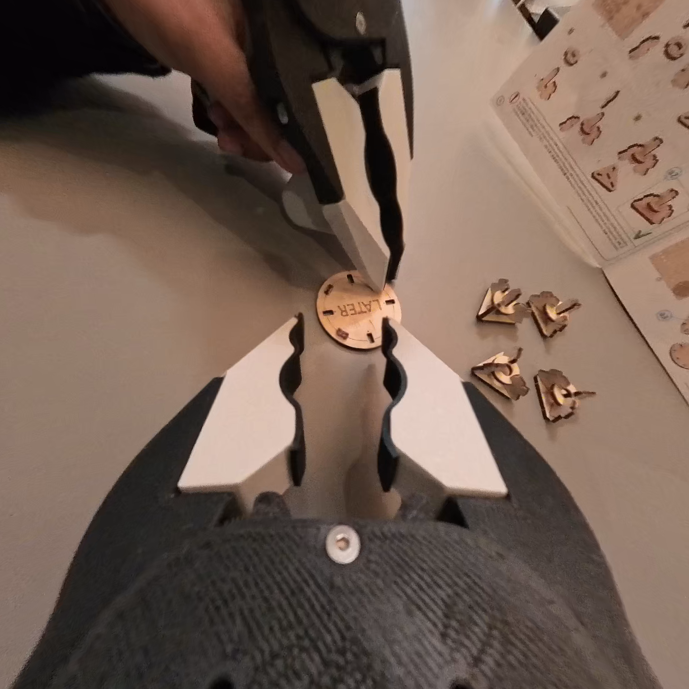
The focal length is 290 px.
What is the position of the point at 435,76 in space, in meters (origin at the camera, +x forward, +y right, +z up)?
(0.288, 0.091, 0.267)

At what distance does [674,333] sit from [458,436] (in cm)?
24.9

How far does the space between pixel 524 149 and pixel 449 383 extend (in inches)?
10.68

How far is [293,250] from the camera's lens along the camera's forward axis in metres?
0.18

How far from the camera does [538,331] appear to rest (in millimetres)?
202

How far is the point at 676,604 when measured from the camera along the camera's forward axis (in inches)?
6.12

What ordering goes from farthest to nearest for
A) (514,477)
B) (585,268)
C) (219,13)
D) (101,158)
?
(585,268) > (101,158) > (219,13) > (514,477)

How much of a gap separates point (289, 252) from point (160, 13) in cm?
10.5

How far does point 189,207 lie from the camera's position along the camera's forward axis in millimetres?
178

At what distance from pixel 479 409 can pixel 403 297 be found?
0.383 feet

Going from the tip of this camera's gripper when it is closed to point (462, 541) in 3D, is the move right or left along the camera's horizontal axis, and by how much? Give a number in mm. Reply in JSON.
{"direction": "right", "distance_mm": 20}

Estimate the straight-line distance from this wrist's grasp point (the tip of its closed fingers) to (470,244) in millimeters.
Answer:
131

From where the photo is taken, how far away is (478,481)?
6.4cm

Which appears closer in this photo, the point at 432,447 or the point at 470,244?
the point at 432,447

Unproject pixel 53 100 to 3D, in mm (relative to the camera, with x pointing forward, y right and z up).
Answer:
(184, -185, 155)

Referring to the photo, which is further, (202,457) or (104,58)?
(104,58)

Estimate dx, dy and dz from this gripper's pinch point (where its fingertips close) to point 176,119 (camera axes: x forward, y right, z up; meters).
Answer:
(0.048, -0.117, 0.142)

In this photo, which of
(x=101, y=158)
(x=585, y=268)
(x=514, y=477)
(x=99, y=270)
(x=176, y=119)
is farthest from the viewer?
(x=585, y=268)

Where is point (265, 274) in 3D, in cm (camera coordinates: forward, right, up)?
(17.3, -4.8, 4.2)

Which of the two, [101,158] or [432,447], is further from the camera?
[101,158]

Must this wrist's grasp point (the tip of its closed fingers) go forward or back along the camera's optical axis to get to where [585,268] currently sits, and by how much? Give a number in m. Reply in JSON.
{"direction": "forward", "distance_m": 0.082}

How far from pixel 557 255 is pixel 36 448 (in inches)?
13.45

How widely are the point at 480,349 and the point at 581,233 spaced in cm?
15.1

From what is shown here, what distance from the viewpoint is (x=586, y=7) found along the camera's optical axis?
205mm

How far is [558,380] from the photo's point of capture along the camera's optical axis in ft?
0.57

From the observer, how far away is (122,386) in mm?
137

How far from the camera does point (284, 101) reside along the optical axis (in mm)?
102
